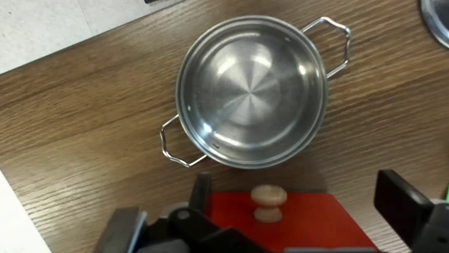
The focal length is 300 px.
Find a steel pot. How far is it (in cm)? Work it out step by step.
Pixel: (252, 84)
Edges: (176, 89), (327, 94)
Size in pixels = √((327 - 176)² + (94 - 89)²) = 151 px
Actual size ≈ 9.9 cm
Distance from the camera = focal length · actual size / size in pixels = 300 · 9.9 / 151 = 19.7 cm
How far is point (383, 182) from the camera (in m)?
0.15
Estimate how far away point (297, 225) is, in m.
0.20
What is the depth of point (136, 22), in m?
0.21
